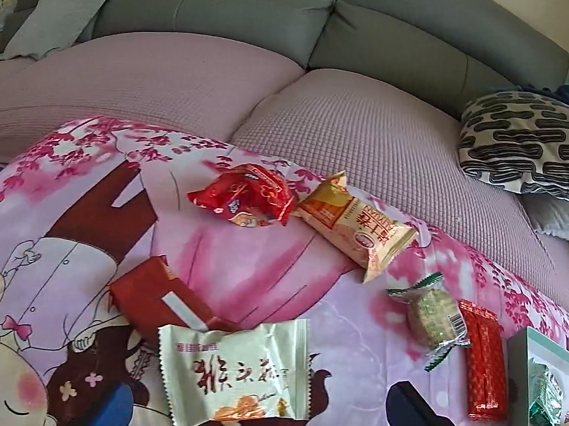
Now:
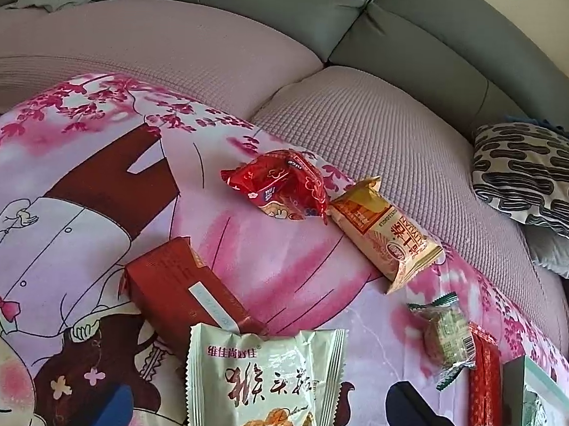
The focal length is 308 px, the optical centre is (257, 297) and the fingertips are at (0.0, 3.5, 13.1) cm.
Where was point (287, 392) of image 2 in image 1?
[253, 379]
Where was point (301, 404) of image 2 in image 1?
[269, 390]
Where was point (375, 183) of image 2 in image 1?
[339, 179]
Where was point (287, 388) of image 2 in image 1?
[253, 376]
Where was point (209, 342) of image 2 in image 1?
[177, 339]
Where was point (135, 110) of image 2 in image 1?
[117, 149]
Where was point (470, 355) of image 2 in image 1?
[460, 333]
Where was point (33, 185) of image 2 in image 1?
[34, 228]
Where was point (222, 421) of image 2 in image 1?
[197, 409]
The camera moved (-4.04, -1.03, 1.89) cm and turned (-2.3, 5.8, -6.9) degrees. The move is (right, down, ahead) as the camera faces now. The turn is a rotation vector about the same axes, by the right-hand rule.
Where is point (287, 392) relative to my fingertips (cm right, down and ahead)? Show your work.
Match in image 1: (253, 379)
Lens distortion: small
Corrected for the turn = (253, 379) rotated by (2.3, -5.8, 6.9) degrees = (213, 364)
Parallax in x = 213 - 287 = -74 px
Pixels from centre = 213 - 257 = -44 px
Depth = (focal length * move right - pixels from centre * move ahead) / parallax = (308 * (-4.04) - (-44) * 1.89) / (-74) = (-1244.32 - (-83.16)) / (-74) = -1161.16 / (-74) = 15.7 cm
Right of the camera ~ 1.6 cm
Down from the camera ~ 5.0 cm
From the fingertips = (right, down, depth) - fingertips = (1.6, 5.0, 15.7) - (0.0, 3.5, 13.1) = (1.6, 1.5, 2.6) cm
Between the fingers? no
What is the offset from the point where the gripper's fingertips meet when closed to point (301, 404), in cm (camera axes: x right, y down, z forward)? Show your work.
Match in image 1: (269, 390)
Lens distortion: small
Corrected for the turn = (269, 390) rotated by (2.3, -5.8, 6.9) degrees = (227, 376)
Parallax in x = 227 - 301 = -74 px
Pixels from centre = 227 - 257 = -30 px
Depth = (focal length * move right - pixels from centre * move ahead) / parallax = (308 * (-4.04) - (-30) * 1.89) / (-74) = (-1244.32 - (-56.7)) / (-74) = -1187.62 / (-74) = 16.0 cm
Right of the camera ~ 2.4 cm
Down from the camera ~ 5.8 cm
From the fingertips = (right, down, depth) - fingertips = (2.4, 5.8, 16.0) - (0.0, 3.5, 13.1) = (2.4, 2.3, 2.9) cm
Between the fingers? no
